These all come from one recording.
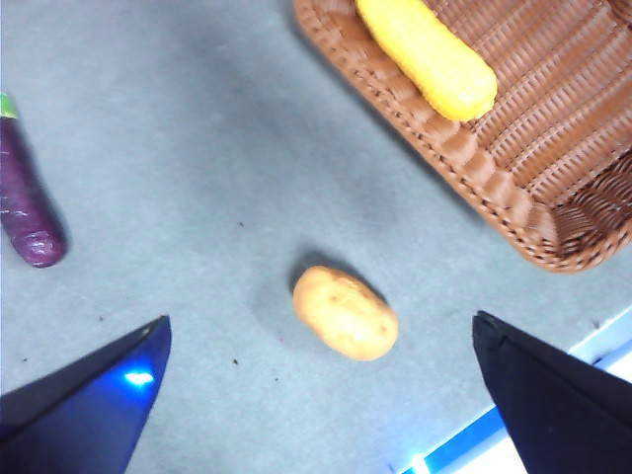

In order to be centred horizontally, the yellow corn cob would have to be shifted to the left.
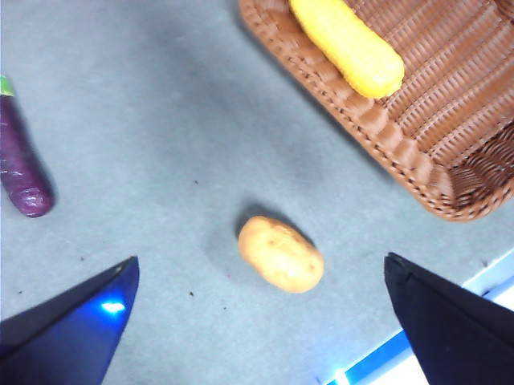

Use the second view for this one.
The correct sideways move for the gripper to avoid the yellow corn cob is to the left.
